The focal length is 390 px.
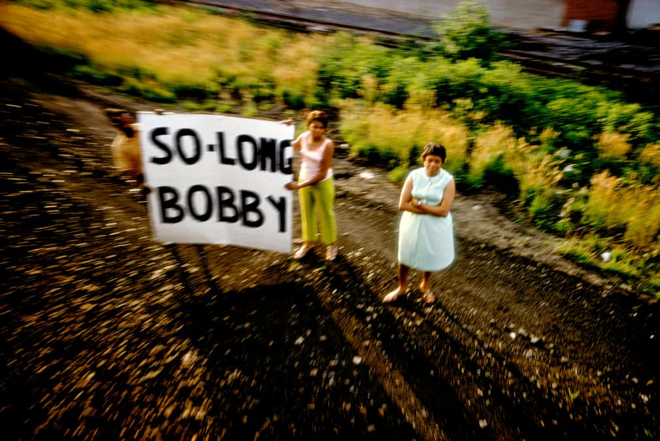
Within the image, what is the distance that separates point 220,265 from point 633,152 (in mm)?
7136

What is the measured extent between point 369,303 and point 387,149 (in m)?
3.90

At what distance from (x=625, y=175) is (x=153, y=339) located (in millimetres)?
7192

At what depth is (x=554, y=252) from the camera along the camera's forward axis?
193 inches

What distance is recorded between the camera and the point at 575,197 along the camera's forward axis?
581 centimetres

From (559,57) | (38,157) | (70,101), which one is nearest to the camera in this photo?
(38,157)

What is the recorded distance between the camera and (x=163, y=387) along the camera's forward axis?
277 centimetres

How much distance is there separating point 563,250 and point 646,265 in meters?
0.90

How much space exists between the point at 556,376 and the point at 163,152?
3917mm

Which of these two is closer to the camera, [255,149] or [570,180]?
[255,149]

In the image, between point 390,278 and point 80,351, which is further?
point 390,278

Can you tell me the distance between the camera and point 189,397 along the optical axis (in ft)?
8.91

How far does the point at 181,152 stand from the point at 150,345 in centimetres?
170

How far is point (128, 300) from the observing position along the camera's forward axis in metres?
3.51

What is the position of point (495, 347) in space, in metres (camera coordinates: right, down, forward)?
(1.46, 1.12, 3.41)

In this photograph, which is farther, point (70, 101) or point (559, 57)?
point (559, 57)

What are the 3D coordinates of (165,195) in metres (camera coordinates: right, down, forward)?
(-1.58, -0.24, 3.71)

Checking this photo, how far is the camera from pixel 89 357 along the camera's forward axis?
9.59ft

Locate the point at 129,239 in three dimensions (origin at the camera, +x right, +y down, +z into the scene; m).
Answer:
(-2.28, 0.21, 4.39)

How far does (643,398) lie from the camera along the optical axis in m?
3.04

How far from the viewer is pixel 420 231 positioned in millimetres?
3363

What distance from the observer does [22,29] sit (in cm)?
1075

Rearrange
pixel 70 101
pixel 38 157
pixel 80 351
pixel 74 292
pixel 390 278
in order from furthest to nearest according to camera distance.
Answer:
1. pixel 70 101
2. pixel 38 157
3. pixel 390 278
4. pixel 74 292
5. pixel 80 351
